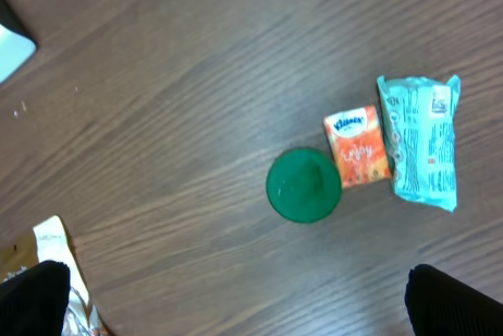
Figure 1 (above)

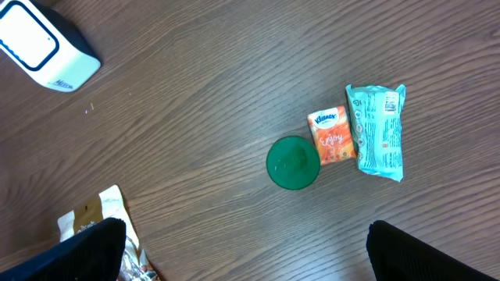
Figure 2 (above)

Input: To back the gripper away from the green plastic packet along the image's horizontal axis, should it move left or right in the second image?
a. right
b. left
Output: b
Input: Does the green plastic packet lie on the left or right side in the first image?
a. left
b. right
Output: b
